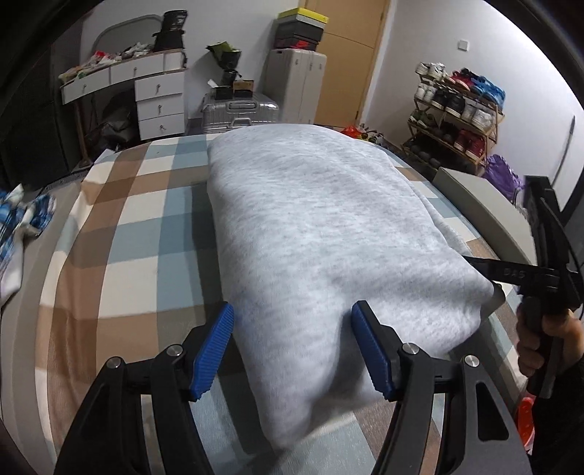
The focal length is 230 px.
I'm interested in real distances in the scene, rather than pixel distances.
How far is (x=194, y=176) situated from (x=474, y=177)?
2.298ft

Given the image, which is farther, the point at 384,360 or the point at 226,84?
the point at 226,84

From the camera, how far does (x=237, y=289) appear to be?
4.73 inches

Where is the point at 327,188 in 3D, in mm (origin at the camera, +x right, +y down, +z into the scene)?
(28, -49, 174)

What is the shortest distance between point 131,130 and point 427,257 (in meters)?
1.82

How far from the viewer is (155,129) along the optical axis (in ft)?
3.81

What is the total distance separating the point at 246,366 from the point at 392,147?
2057 mm

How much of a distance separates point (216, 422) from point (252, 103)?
55.62 inches

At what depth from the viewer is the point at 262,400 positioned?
0.09m

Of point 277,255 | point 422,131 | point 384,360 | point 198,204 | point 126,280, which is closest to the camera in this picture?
point 384,360

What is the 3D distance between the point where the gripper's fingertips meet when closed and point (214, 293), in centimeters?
8.3

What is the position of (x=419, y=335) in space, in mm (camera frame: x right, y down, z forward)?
(78, 52, 115)

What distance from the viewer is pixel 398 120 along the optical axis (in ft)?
5.63

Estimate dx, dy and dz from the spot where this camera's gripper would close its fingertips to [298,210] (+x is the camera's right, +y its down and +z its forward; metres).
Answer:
(0.004, -0.062, 0.021)

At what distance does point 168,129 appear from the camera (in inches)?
47.77

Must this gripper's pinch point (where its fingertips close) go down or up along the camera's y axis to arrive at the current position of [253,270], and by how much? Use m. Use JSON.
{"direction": "up", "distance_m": 0.024}

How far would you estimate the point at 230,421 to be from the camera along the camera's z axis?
0.11 meters

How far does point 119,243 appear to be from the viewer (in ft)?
0.63

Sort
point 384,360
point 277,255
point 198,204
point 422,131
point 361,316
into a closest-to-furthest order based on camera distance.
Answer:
point 384,360
point 361,316
point 277,255
point 198,204
point 422,131

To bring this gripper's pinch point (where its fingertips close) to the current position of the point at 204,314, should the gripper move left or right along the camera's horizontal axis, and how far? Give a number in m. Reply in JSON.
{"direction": "left", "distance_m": 0.071}

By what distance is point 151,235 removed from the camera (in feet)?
0.69

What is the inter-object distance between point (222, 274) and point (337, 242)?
7.5 cm

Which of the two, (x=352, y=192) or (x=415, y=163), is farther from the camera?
(x=415, y=163)

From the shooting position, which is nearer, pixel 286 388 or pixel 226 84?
pixel 286 388

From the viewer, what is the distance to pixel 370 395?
9.9 centimetres

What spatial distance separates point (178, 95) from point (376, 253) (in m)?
1.58

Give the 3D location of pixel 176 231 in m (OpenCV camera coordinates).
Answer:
(-0.126, -0.020, 0.220)
